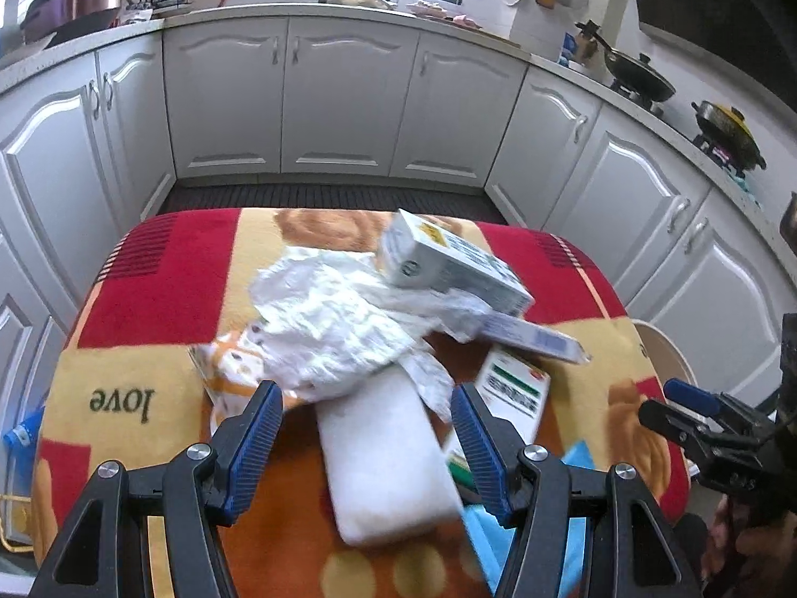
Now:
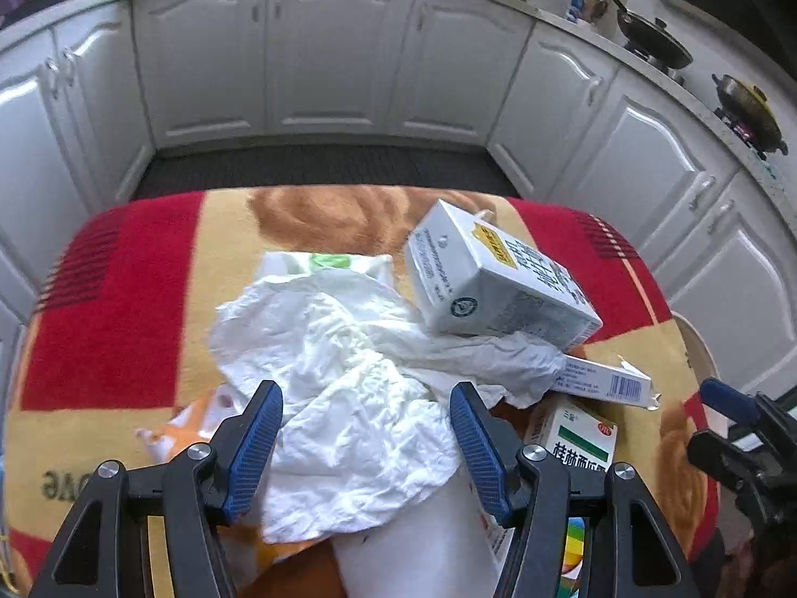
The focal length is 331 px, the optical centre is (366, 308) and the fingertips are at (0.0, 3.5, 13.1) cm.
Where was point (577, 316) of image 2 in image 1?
[505, 288]
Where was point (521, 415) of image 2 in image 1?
[462, 350]
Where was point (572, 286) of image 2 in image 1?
[504, 270]
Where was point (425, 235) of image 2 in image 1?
[390, 230]
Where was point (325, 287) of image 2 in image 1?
[326, 263]
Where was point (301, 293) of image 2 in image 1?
[311, 267]
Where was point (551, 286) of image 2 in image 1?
[479, 264]
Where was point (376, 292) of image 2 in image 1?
[360, 268]
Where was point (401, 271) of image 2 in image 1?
[379, 260]
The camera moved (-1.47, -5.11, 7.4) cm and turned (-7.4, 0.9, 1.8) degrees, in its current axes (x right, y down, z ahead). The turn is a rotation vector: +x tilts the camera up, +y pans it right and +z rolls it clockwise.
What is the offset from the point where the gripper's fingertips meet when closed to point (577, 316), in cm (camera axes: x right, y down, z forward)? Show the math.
Match in image 1: (505, 288)
Lens distortion: too large to triangulate
Depth by eye ≈ 14.8 cm
Right of the camera ≈ 11.2 cm
Down from the camera ≈ 0.4 cm
Offset = (right, down, depth) − fingertips = (11.2, 0.4, 14.8) − (0.0, 3.5, 13.1) = (11.2, -3.1, 1.7) cm
Would the fingertips close on that exact spot? no
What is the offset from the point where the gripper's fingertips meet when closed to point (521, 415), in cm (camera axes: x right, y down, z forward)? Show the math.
Match in image 1: (462, 350)
Lens distortion: too large to triangulate
Depth by eye ≈ 15.8 cm
Right of the camera ≈ 8.4 cm
Down from the camera ≈ 5.8 cm
Offset = (right, down, depth) − fingertips = (8.4, 5.8, 15.8) − (0.0, 3.5, 13.1) = (8.4, 2.3, 2.7) cm
Would the fingertips close on that exact spot? no
